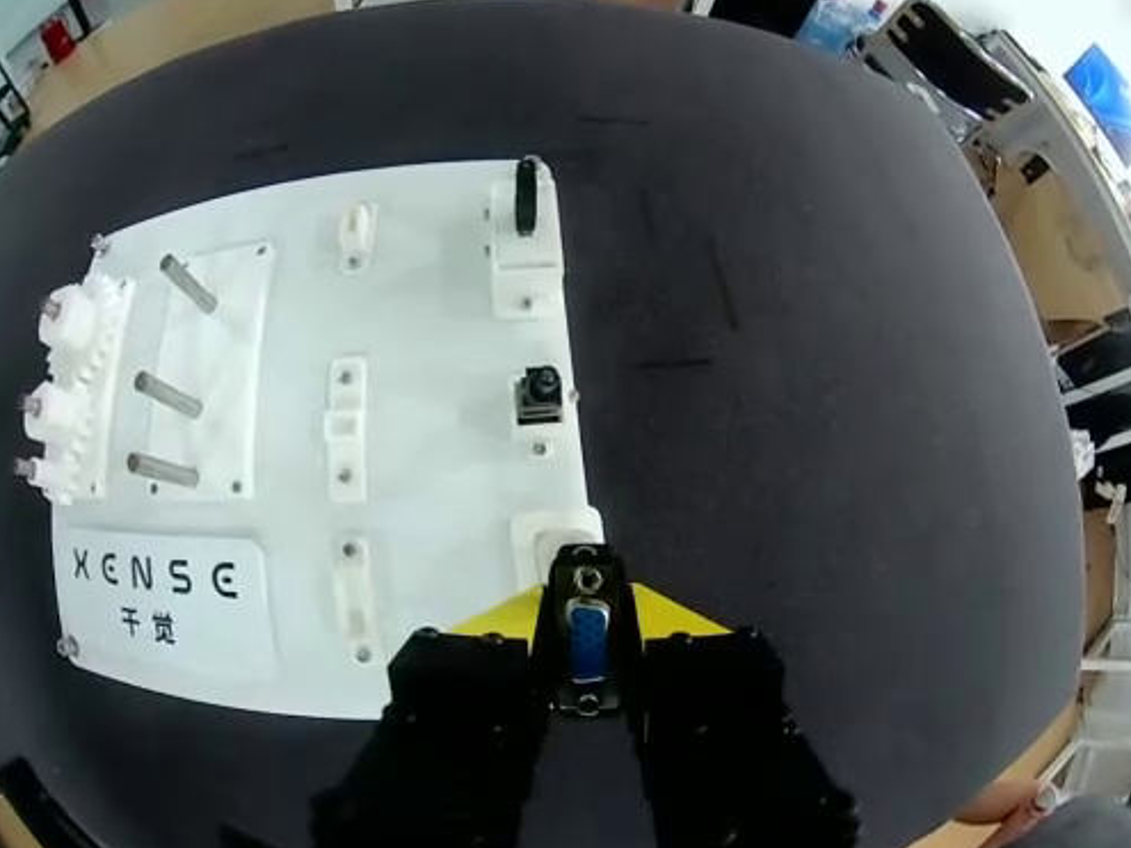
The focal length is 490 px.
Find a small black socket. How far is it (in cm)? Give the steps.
Position in the image: (540, 394)
Edges: (540, 366), (540, 424)
Size in pixels = 424 - 366 = 58 px
Real size: about 2.1 cm
Depth = focal length * real size / size in pixels = 490 * 2.1 / 58 = 17.7 cm
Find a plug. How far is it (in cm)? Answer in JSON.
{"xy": [583, 634], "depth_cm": 9.7}
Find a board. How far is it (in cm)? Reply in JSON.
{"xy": [432, 318], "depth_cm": 19.2}
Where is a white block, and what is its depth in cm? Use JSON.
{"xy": [526, 291], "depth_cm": 19.5}
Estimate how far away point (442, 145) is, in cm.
22.5
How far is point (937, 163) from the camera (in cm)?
34.0
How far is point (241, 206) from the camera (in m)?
0.18
